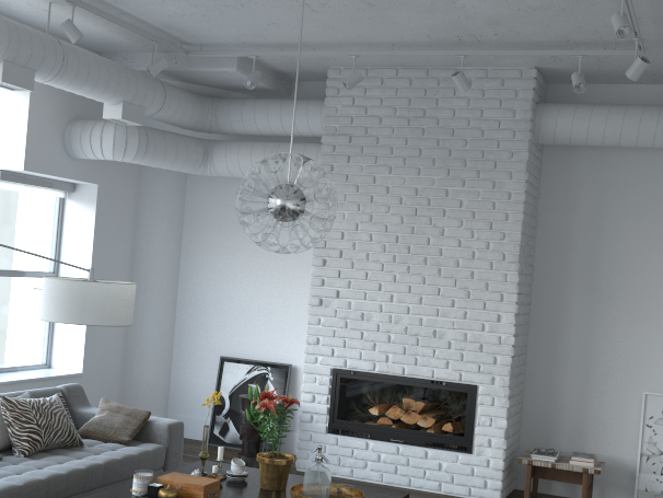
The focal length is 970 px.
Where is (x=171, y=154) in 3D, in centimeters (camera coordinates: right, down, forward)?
(-130, -76, 791)

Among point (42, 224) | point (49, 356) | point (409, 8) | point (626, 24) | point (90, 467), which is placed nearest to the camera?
point (626, 24)

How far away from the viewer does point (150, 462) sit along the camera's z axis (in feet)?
19.9

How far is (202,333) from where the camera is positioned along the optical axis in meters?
8.71

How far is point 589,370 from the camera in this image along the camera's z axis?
746cm

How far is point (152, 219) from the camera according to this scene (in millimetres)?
8672

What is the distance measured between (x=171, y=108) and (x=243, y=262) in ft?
5.18

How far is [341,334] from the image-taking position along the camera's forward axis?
7.58 m

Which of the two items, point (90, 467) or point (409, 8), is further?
point (409, 8)

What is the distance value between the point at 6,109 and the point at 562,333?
4.58m

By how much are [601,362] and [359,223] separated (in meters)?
2.16

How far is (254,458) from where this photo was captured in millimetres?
7500

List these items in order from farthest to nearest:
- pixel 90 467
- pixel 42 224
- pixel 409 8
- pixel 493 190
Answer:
pixel 42 224
pixel 493 190
pixel 409 8
pixel 90 467

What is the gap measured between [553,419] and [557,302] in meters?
0.92

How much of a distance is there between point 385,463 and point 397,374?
0.69 m

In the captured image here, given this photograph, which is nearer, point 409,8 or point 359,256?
point 409,8

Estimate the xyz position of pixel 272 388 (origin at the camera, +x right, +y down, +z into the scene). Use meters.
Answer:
(-0.50, 1.20, 8.34)

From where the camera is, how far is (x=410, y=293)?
7412mm

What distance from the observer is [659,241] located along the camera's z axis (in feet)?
24.0

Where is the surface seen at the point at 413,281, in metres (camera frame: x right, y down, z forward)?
(0.62, 0.25, 7.40)

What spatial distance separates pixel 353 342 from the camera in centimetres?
755

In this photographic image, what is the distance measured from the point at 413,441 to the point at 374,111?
256 cm

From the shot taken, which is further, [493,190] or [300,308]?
[300,308]
